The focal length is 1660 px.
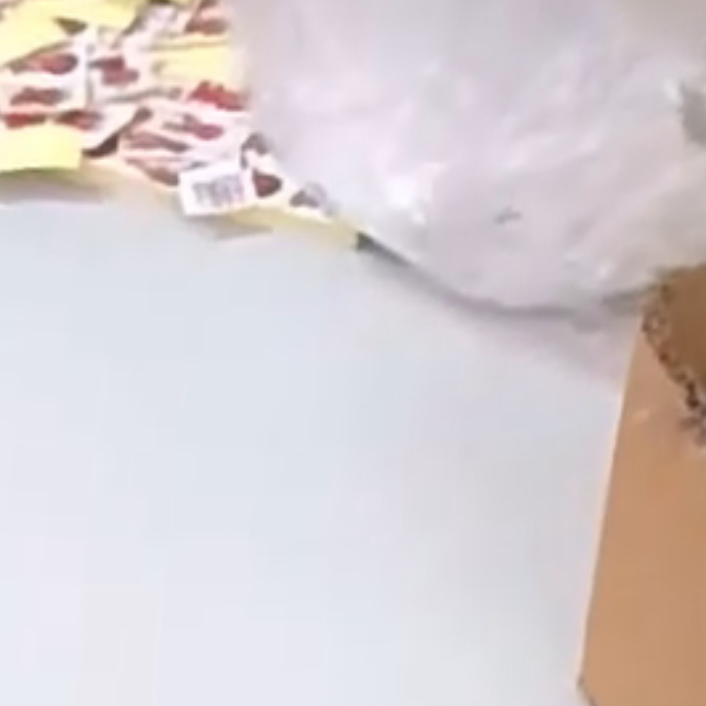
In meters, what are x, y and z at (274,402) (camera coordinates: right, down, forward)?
(-0.036, 0.023, 0.767)

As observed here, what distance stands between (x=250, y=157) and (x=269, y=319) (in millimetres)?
71

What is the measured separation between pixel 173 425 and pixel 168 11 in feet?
0.691

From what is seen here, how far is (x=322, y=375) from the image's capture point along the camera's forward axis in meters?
0.752

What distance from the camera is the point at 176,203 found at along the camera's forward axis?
0.747 m

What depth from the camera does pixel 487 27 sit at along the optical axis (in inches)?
26.29

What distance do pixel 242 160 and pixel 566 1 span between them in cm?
15.9

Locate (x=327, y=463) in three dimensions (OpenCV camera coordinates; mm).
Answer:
(-12, 51, 772)

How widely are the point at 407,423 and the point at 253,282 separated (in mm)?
93

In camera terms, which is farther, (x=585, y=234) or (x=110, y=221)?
(x=110, y=221)

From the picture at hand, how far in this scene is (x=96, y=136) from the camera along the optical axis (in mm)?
780

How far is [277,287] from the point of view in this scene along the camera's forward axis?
74.2 cm

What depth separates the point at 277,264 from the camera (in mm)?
739

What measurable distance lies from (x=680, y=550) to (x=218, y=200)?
35.3cm

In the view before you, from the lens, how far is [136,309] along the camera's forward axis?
765mm

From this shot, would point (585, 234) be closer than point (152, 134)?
Yes

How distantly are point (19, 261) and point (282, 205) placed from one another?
0.127 m

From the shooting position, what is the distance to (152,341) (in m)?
0.772

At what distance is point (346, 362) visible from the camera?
742mm

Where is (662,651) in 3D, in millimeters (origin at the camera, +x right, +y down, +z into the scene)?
(91, 88, 485)
